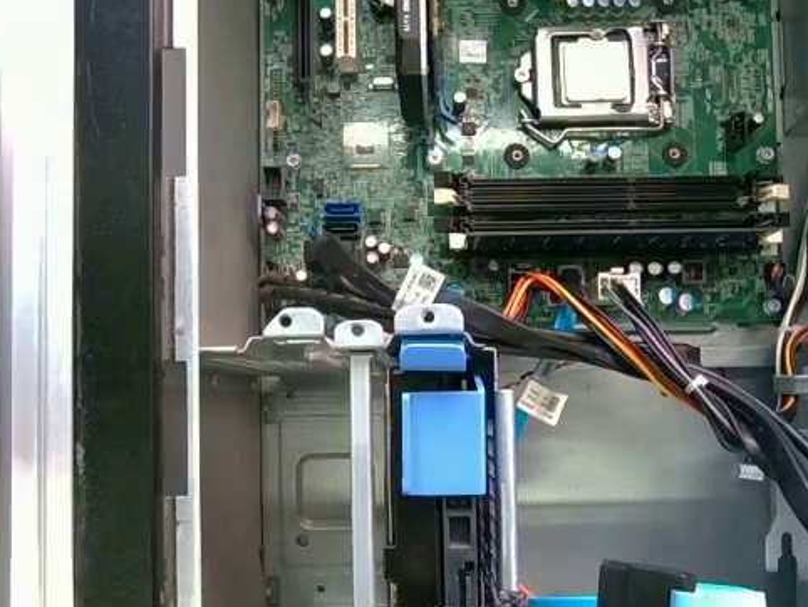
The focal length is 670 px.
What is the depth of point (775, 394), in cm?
31.5
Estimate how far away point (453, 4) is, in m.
0.32
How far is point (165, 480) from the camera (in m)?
0.15
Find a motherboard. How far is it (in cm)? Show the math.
Location: (485, 126)
Edge pixels: (264, 147), (776, 147)
Size in the image = 776 - 264 = 512 px
Actual size ≈ 24.4 cm
Distance from the camera = focal length · actual size / size in the image = 670 · 24.4 / 512 = 31.9 cm
